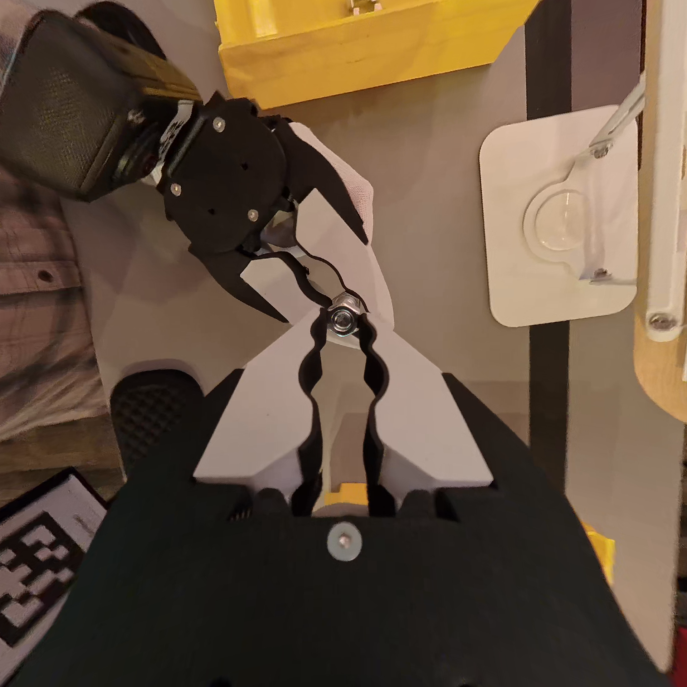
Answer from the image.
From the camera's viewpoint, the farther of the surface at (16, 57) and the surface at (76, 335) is the surface at (76, 335).
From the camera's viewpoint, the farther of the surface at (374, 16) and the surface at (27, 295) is the surface at (27, 295).
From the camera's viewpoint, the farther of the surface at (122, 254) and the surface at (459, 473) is the surface at (122, 254).
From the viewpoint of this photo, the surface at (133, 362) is 39.4 cm away.
